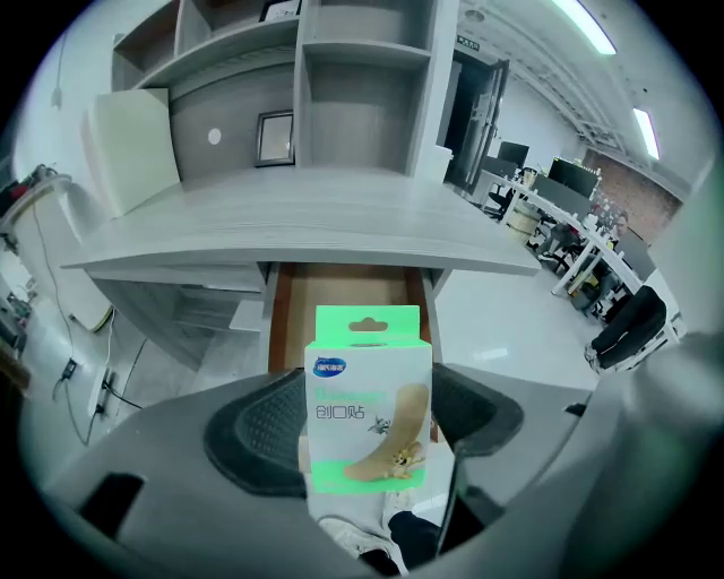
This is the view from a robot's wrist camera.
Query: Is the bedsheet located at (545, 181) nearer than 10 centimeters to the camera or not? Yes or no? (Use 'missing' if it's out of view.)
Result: missing
Query: Point to the drawer, then give the depth in cm. (Use 'missing' if it's out of view.)
Result: (351, 288), 25.0 centimeters
